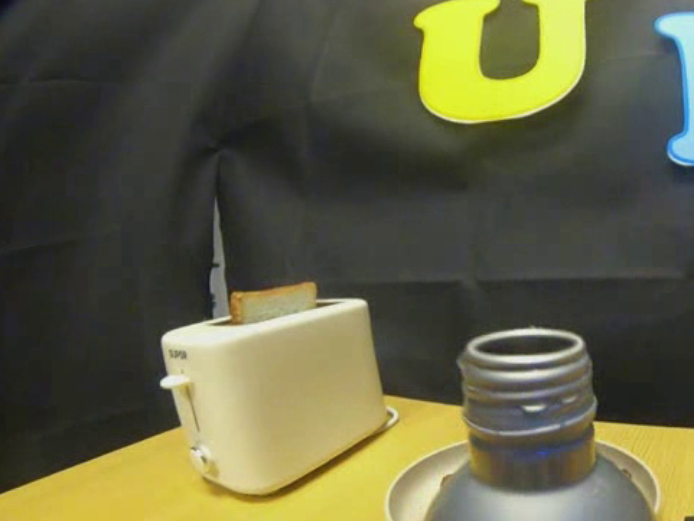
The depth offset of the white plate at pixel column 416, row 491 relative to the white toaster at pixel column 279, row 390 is -105 millimetres.
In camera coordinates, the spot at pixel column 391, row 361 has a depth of 720 millimetres.
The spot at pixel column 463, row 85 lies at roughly 664 millimetres from the camera.
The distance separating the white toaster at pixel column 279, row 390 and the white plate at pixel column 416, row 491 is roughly 160 millimetres.
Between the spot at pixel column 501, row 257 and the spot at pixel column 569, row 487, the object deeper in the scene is the spot at pixel column 501, row 257.
